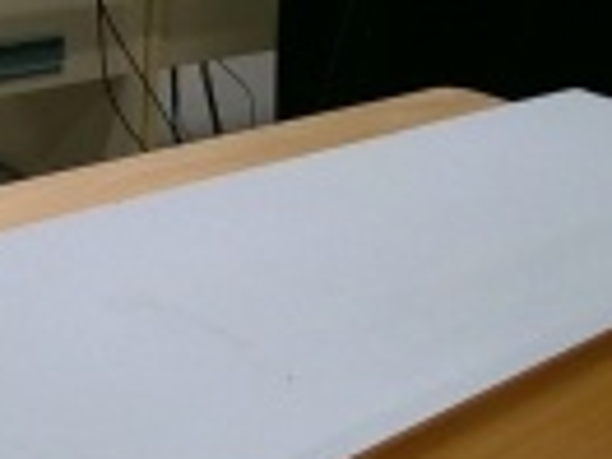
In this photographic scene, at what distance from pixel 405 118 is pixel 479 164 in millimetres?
145

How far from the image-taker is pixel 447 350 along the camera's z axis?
0.396 metres

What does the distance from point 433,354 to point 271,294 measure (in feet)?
0.242

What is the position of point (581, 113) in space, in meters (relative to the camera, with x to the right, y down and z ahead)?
(0.175, -0.073, 0.706)

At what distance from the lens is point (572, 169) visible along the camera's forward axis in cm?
60.1

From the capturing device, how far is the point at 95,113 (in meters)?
1.818

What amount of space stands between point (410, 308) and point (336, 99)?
1.168m

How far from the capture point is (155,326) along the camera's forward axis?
0.386m

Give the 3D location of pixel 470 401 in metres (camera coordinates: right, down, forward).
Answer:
(0.053, 0.057, 0.341)

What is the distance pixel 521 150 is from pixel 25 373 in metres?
0.367

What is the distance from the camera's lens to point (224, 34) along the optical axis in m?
1.815

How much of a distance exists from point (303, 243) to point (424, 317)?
0.079m

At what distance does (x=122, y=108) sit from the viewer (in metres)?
1.749

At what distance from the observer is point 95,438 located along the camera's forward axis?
31.6 cm

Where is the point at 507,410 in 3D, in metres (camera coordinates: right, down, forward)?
(0.067, 0.062, 0.353)

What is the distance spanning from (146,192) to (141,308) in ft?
0.525

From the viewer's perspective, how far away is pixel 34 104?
1.985 metres

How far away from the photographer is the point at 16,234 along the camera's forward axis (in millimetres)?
452
